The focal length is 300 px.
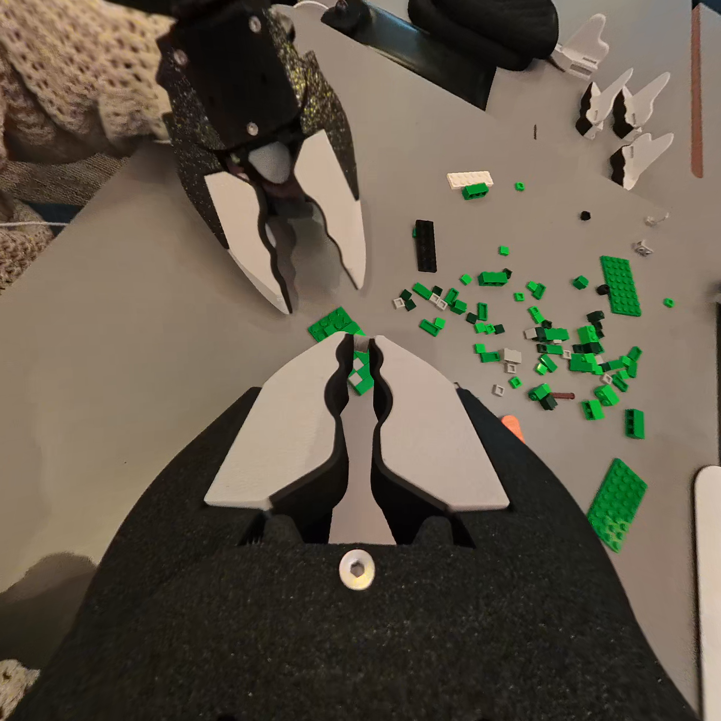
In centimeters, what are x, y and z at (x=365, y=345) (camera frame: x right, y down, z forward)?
(0.3, -0.8, 17.3)

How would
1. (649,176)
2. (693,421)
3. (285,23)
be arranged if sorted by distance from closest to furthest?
(693,421) < (285,23) < (649,176)

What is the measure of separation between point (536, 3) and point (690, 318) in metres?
0.453

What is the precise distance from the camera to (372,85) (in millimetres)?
313

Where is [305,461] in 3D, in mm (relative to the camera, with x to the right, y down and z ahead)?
(-13, 24, 72)

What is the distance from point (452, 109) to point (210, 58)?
0.277 m

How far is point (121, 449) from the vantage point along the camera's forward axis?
7.28 inches

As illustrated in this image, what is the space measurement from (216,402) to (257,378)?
0.099 ft

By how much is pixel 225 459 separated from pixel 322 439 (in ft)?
0.076

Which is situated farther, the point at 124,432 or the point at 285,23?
the point at 285,23

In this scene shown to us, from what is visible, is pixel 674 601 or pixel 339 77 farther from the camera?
pixel 339 77

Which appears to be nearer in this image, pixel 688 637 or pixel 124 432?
pixel 124 432

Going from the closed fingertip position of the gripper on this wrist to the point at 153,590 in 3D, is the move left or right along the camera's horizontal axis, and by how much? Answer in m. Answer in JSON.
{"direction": "left", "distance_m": 0.034}

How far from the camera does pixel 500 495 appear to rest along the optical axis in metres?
0.065

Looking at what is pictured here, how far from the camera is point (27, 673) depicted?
147 mm

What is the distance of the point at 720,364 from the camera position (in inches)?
12.21

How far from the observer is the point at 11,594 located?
0.157 metres

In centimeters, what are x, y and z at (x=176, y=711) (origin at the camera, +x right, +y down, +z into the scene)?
(-2.2, 4.3, 3.7)

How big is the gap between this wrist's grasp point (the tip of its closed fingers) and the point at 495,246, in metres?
0.220

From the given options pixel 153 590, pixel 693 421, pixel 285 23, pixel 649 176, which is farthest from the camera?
pixel 649 176

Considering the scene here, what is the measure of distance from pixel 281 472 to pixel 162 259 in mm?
221

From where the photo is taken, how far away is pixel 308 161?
17.5 centimetres

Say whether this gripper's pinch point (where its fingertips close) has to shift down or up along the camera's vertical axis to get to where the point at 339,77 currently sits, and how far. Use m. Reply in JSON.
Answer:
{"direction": "up", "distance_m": 0.276}

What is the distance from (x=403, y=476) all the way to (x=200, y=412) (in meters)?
0.174

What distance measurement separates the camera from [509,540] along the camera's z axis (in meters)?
0.057

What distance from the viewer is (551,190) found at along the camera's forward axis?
32.8 cm

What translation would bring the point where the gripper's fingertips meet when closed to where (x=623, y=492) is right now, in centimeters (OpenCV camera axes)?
(21.2, 11.6, 10.1)
